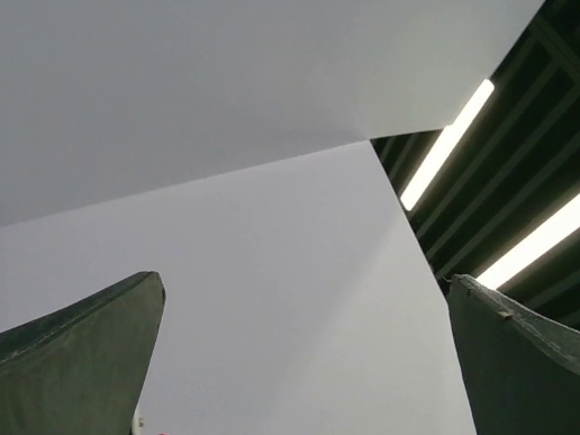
1. Could you figure out which of the point at (229, 33) and the point at (11, 399) is farther away?
1: the point at (229, 33)
2: the point at (11, 399)
1
2. How much distance separates the camera from the point at (536, 92)?
1: 108 cm
2: 223 cm
3: 459 cm
4: 52 cm
2
3. Of the two, the point at (320, 309) and the point at (363, 157), which one is farther back?
1: the point at (363, 157)
2: the point at (320, 309)
1
